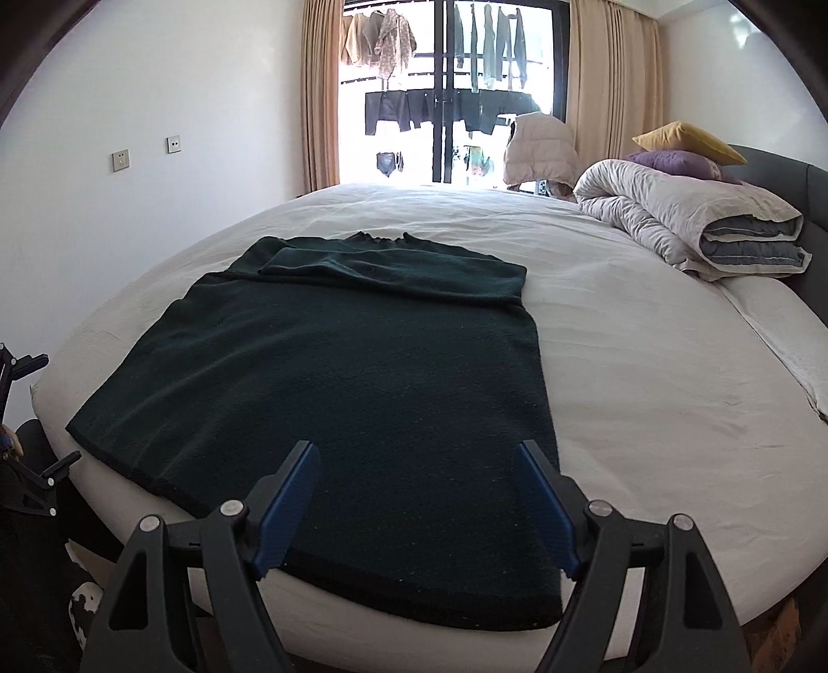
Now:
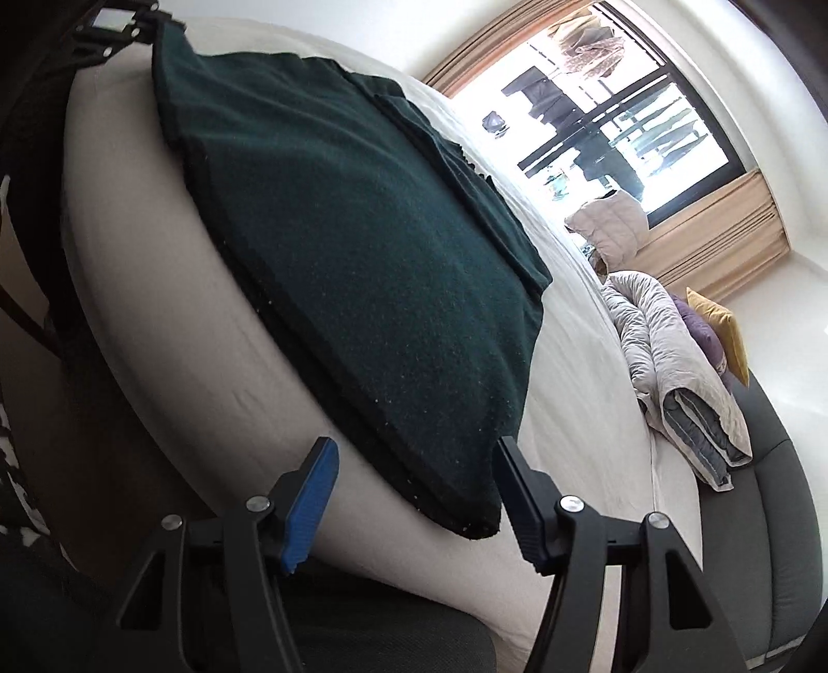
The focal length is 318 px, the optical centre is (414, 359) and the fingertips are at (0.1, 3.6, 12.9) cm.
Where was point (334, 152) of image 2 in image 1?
[250, 384]
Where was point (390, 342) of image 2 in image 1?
[388, 522]
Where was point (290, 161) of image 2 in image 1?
[224, 431]
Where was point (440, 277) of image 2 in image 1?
[403, 413]
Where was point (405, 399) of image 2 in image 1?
[427, 558]
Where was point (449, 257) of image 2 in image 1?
[404, 379]
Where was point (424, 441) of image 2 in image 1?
[462, 578]
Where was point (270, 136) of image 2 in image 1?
[201, 424]
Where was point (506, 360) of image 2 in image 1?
[516, 424]
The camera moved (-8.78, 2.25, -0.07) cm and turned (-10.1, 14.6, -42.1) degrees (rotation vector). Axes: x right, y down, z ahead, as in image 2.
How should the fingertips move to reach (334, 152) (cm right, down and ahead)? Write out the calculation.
In image 1: (250, 384)
Lens distortion: large, but it mostly cancels out here
Without the rotation = (250, 384) rotated by (10.1, -14.6, 42.1) degrees = (183, 155)
Parallax in x = 183 - 334 = -151 px
Pixels from centre = 183 - 414 = -231 px
Depth = (focal length * move right - pixels from centre * move ahead) / parallax = (318 * (-8.78) - (-231) * (-0.07)) / (-151) = (-2792.04 - 16.17) / (-151) = -2808.21 / (-151) = 18.6 cm
Right of the camera ~ -5.7 cm
Down from the camera ~ -14.7 cm
From the fingertips = (right, down, depth) - fingertips = (-5.7, -14.7, 18.6) - (0.1, 3.6, 12.9) = (-5.8, -18.3, 5.7) cm
Between the fingers? no
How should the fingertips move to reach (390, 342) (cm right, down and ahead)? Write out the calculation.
In image 1: (388, 522)
Lens distortion: too large to triangulate
Depth ~ 14.5 cm
Right of the camera = (x - centre x) * depth / focal length = (390 - 414) * 14.5 / 318 = -1.1 cm
Down from the camera = (y - centre y) * depth / focal length = (342 - 359) * 14.5 / 318 = -0.8 cm
From the fingertips = (right, down, depth) - fingertips = (-1.1, -0.8, 14.5) - (0.1, 3.6, 12.9) = (-1.2, -4.4, 1.6) cm
Between the fingers? no
